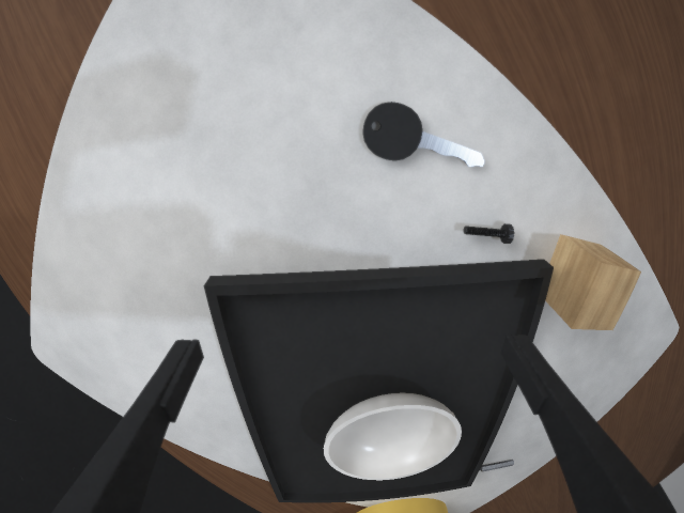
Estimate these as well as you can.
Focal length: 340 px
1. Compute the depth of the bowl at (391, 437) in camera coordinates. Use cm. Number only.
20.6
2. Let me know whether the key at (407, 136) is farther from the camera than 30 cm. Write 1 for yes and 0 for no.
0
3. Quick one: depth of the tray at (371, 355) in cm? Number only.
17.8
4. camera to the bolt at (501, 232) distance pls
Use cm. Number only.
14.7
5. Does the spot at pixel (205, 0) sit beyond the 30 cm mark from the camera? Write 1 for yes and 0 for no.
0
